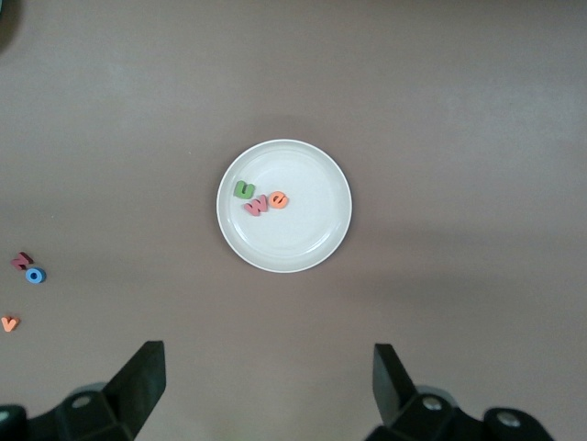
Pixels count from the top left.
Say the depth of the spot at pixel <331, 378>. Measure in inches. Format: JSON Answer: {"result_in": 23.9}
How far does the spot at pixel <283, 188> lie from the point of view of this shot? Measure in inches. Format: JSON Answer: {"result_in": 21.1}
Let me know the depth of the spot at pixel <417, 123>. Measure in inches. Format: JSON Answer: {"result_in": 20.7}
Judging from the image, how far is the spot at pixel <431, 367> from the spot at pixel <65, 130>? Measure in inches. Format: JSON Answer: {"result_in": 27.4}
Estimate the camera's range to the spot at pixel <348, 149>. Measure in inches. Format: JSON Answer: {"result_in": 20.9}
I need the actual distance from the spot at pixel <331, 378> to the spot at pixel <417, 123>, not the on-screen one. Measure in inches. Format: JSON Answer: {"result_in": 17.3}
